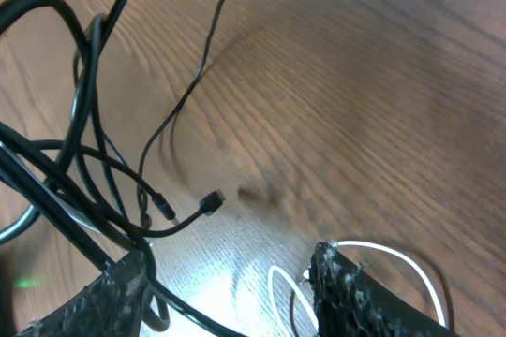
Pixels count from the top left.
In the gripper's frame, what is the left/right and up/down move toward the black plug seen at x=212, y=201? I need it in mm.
Move 7 mm to the left and 87 mm down.
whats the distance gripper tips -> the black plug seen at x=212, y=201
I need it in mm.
My estimate: 210 mm.
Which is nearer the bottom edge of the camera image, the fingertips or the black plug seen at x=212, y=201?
The fingertips are closer to the bottom edge than the black plug seen at x=212, y=201.
